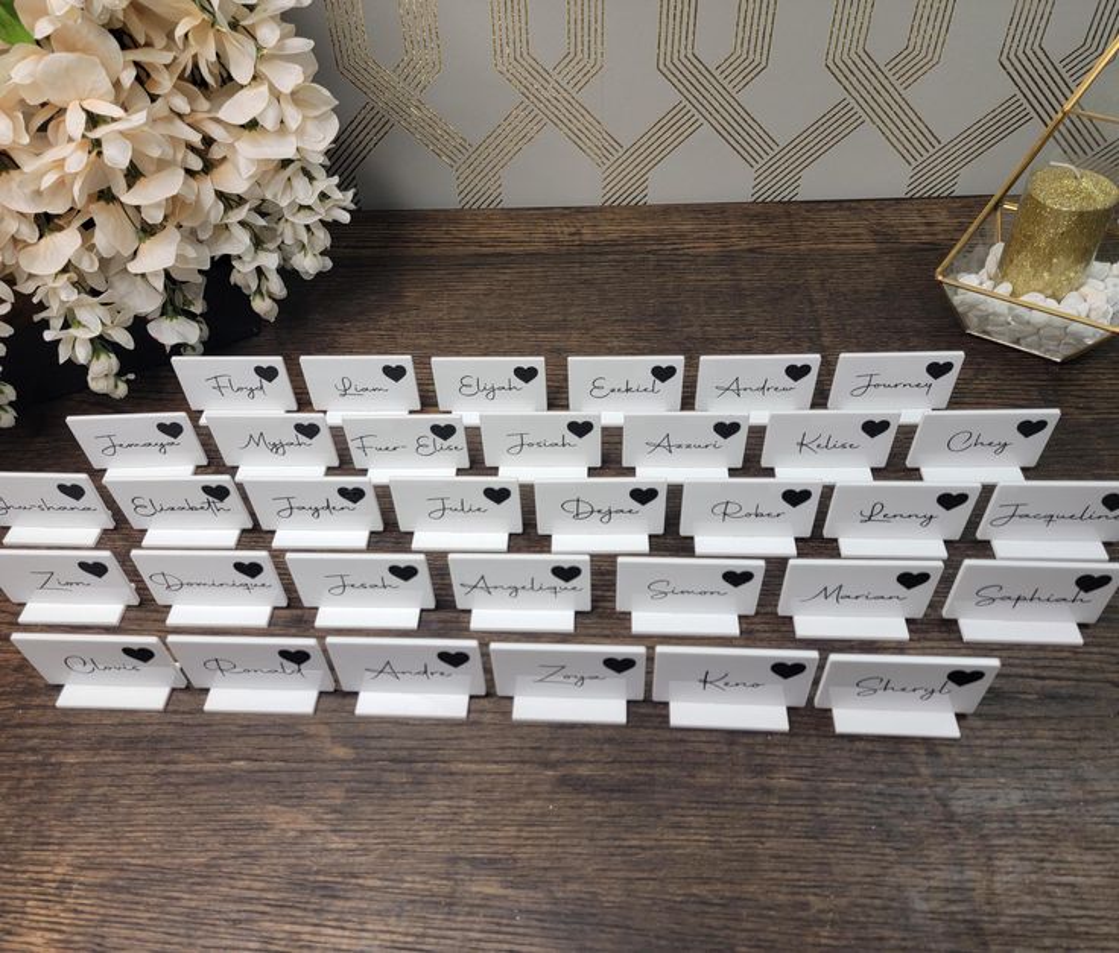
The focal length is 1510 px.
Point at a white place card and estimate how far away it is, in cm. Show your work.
Pixel: (903, 692)
Edges: (815, 699), (990, 686)
Apparent span = √((990 − 815)² + (699 − 686)²) = 175 px
True span ≈ 7.6 cm
Depth = focal length × true span / apparent span = 1510 × 7.6 / 175 = 65.6 cm
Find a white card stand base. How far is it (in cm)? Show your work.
Pixel: (852, 628)
Edges: (792, 625), (908, 630)
Apparent span = √((908 − 792)² + (630 − 625)²) = 116 px
True span ≈ 5.3 cm
Depth = focal length × true span / apparent span = 1510 × 5.3 / 116 = 69.0 cm
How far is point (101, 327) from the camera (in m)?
0.75
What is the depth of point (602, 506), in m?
0.71
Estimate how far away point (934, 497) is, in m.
0.70
